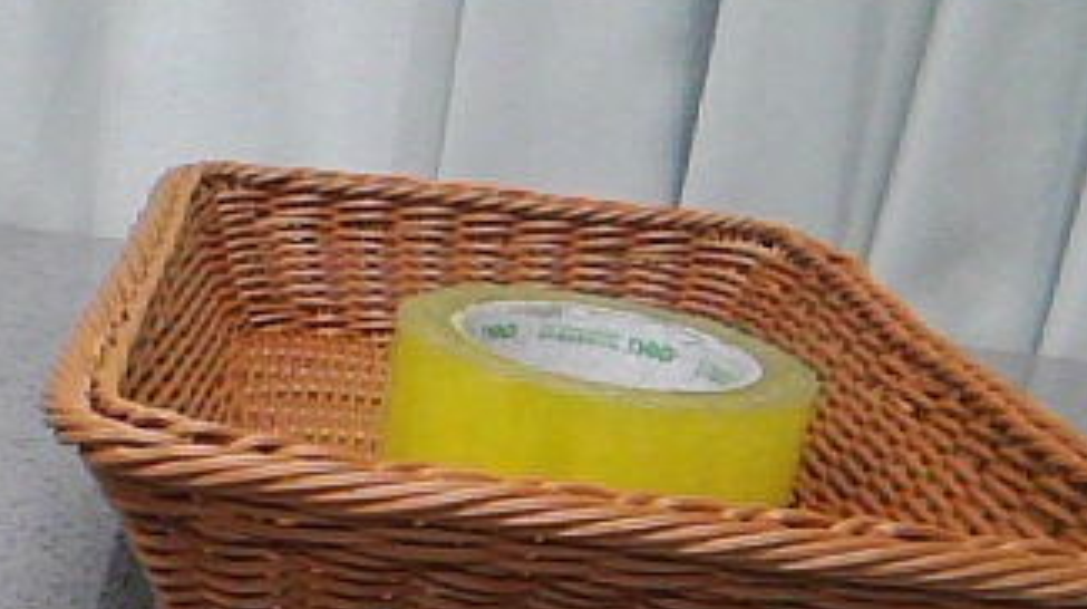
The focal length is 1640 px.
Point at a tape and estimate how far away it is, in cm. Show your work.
Location: (556, 383)
Opposite edges: (393, 364), (812, 413)
Size in pixels = sqrt((812 - 393)^2 + (413 - 364)^2) = 422 px
Actual size ≈ 10.4 cm
Distance from the camera = focal length * actual size / size in pixels = 1640 * 10.4 / 422 = 40.4 cm
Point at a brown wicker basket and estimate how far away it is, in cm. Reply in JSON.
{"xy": [958, 543], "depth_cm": 31.4}
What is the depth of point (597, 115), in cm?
76.1
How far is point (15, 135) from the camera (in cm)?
76.6
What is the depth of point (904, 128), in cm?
77.0
